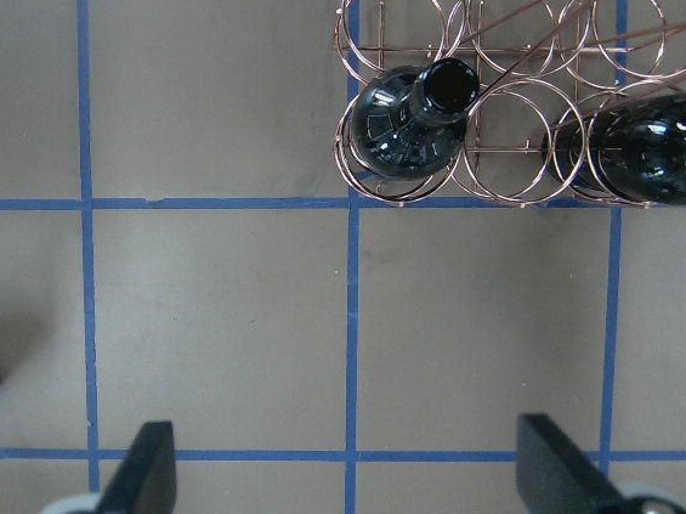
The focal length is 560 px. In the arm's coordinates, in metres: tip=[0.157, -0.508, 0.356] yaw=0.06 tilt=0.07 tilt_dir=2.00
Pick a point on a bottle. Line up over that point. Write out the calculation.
Bottle: at (423, 142)
Where the gripper would land: (325, 276)
Error right in the picture ≈ 0.056 m
Error up in the picture ≈ 0.100 m
Picture right, in the arm's axes = (cos(yaw), sin(yaw)) = (cos(0.06), sin(0.06)) = (0.998, 0.060)
Picture up, in the arm's axes = (-sin(yaw), cos(yaw)) = (-0.060, 0.998)
Move = error right × picture right + error up × picture up = 0.056 × (0.998, 0.060) + 0.100 × (-0.060, 0.998) = (0.050, 0.103) m
Goal = tip + move = (0.157, -0.508) + (0.050, 0.103) = (0.207, -0.405) m
Distance to move = √(0.050² + 0.103²) = 0.114 m
Lined up to begin with (within 0.02 m)? 0.114 ≥ 0.02, so no
